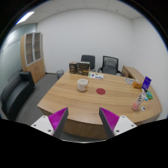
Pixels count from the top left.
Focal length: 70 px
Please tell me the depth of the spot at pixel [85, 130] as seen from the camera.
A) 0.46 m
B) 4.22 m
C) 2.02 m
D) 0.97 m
A)

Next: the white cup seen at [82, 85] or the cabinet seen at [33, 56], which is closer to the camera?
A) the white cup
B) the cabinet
A)

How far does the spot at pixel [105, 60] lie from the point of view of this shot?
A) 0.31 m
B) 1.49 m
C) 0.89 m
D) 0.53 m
B)

